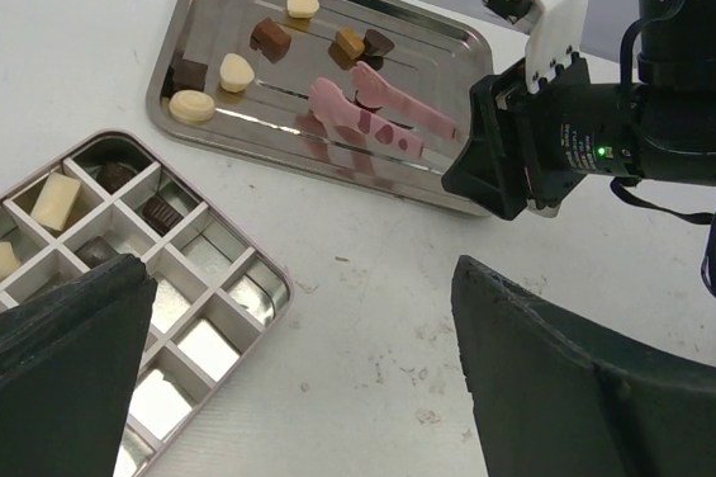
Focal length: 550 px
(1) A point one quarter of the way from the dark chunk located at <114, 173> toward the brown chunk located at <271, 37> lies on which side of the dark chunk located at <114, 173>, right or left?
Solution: right
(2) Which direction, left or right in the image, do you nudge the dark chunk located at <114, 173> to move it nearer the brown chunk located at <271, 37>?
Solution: right
